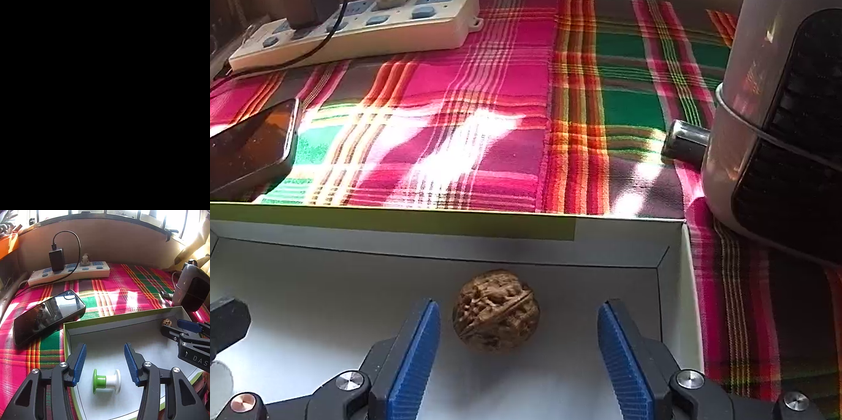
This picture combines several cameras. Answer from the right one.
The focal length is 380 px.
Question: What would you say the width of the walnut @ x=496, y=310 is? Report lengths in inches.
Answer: 1 inch.

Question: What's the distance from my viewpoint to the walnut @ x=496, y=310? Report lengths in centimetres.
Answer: 12 centimetres.

